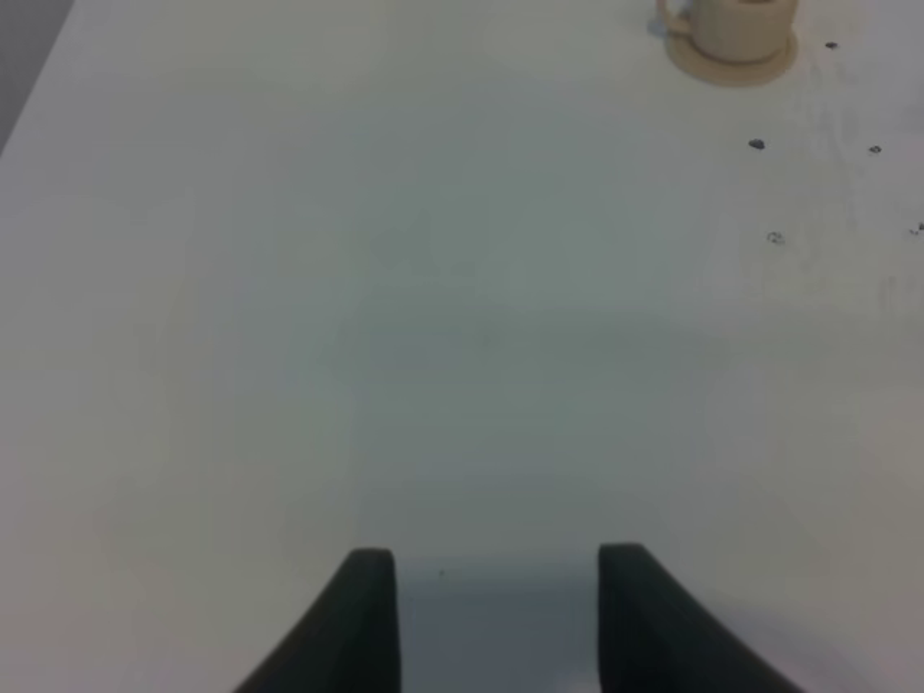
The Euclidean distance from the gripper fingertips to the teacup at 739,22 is 42.6 centimetres.
